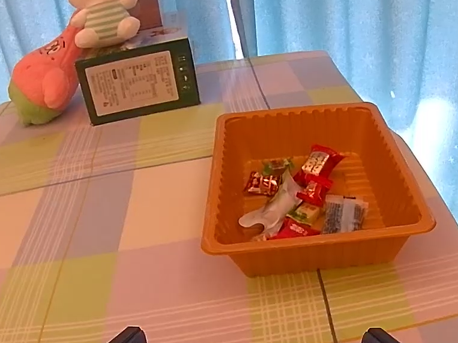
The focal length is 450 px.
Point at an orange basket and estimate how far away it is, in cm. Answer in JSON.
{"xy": [373, 172], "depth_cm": 54.7}
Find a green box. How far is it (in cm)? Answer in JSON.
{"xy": [140, 77], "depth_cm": 73.7}
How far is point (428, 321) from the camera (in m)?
0.392
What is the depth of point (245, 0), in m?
0.912
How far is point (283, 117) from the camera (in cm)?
59.5
